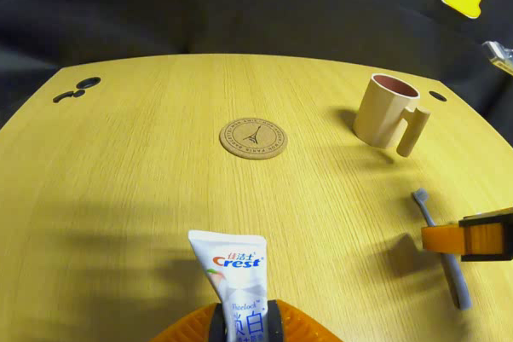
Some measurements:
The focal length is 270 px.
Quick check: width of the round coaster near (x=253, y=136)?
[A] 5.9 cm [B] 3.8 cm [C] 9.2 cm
[C]
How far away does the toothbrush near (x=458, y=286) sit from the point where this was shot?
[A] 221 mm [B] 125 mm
[A]
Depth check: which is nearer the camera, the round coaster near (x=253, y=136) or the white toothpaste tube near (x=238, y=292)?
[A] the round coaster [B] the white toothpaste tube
[B]
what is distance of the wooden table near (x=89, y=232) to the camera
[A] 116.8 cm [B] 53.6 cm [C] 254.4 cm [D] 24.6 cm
[D]
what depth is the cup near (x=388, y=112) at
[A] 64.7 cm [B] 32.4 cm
[B]
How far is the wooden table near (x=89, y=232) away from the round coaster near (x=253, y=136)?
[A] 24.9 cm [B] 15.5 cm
[A]
